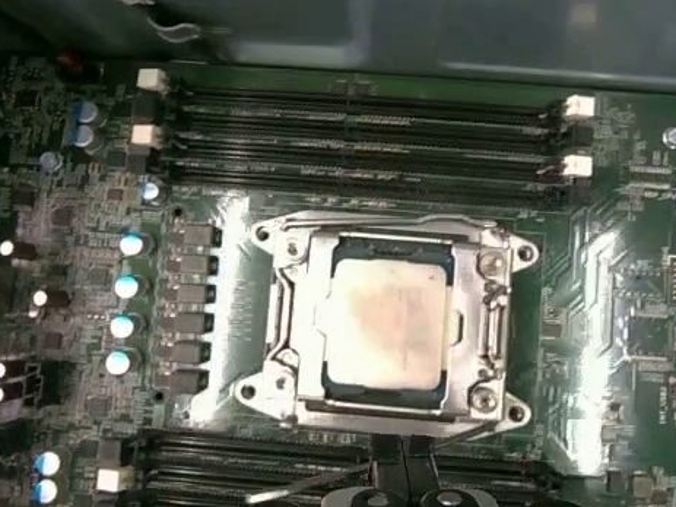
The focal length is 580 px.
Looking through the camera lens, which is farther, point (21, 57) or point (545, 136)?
point (21, 57)

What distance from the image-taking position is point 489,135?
0.20 m

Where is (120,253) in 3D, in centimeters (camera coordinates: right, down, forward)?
(-7.9, 0.0, 21.3)

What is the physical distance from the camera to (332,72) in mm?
213

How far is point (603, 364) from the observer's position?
199 millimetres

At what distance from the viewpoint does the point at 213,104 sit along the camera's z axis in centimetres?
21.2

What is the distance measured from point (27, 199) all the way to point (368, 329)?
134mm

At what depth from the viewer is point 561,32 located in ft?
0.57

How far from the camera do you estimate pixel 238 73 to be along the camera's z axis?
0.21 m

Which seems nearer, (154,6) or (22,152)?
(154,6)

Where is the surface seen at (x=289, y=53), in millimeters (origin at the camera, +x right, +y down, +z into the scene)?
(-18, -73, 211)

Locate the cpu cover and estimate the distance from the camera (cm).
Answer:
(491,263), 19.9 cm

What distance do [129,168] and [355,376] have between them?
0.10 meters

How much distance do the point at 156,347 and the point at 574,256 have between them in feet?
0.50

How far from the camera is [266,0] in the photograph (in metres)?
0.18

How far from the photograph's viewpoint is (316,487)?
200 mm

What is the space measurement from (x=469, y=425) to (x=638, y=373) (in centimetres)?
6.2
